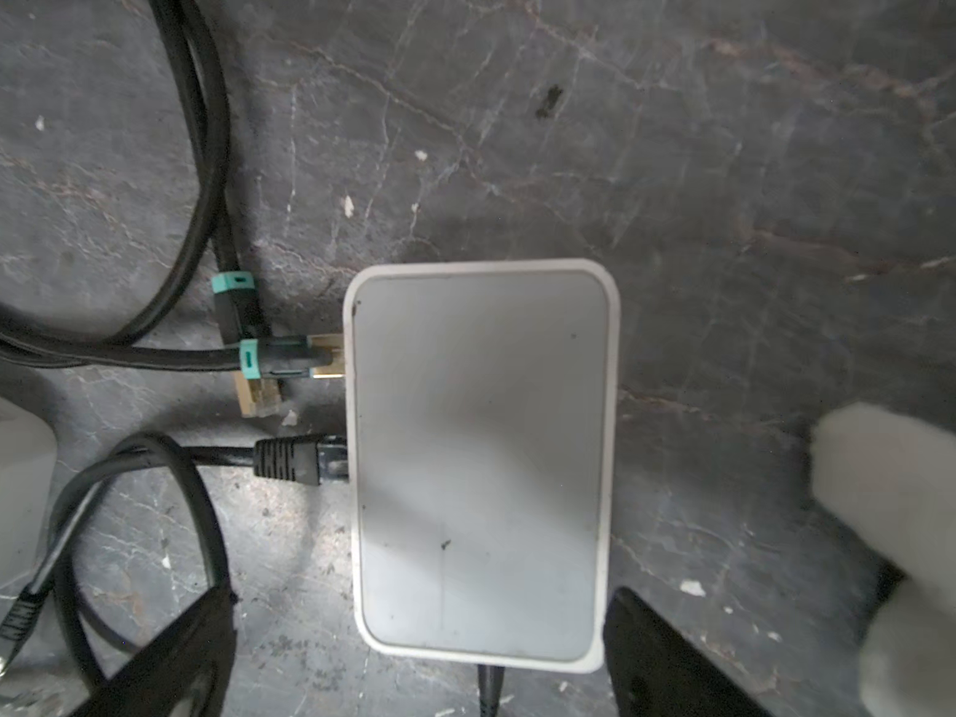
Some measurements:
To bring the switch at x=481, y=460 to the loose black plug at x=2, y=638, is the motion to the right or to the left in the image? left
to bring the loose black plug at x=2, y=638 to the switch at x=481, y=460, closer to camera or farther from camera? closer
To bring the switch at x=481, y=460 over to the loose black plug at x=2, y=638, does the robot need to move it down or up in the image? down
